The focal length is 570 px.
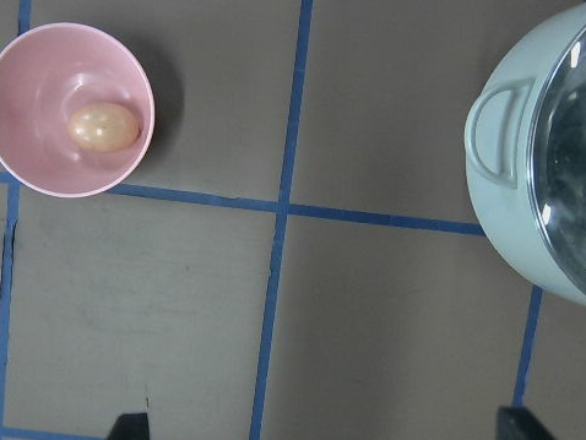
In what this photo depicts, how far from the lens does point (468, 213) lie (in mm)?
515

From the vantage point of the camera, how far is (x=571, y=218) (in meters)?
0.47

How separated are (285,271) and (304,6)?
23.4 cm

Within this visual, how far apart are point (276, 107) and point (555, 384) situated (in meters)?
0.36

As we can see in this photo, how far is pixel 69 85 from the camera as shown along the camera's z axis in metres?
0.48

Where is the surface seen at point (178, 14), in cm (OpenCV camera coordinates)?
(-9.9, -17.8, 48.8)

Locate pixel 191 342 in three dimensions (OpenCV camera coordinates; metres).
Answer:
(-0.093, 0.113, 0.521)

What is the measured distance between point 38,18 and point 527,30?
425 millimetres

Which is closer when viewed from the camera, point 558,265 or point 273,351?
point 558,265

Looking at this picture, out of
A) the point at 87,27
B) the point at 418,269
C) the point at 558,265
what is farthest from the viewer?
the point at 418,269

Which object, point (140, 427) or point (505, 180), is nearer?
point (140, 427)

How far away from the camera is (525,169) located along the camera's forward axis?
390mm

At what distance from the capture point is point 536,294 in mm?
525

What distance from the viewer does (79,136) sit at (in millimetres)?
464

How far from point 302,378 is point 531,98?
0.31 meters

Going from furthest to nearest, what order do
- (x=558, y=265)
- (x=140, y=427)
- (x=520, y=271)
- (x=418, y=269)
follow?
(x=418, y=269)
(x=520, y=271)
(x=558, y=265)
(x=140, y=427)

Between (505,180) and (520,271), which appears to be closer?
(505,180)

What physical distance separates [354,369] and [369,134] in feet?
0.71

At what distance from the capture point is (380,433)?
53.6 centimetres

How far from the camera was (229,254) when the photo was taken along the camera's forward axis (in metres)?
0.51

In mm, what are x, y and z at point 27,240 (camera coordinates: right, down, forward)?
(-240, 19, 506)

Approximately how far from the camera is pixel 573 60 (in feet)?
1.25

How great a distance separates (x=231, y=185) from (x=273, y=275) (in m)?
0.09
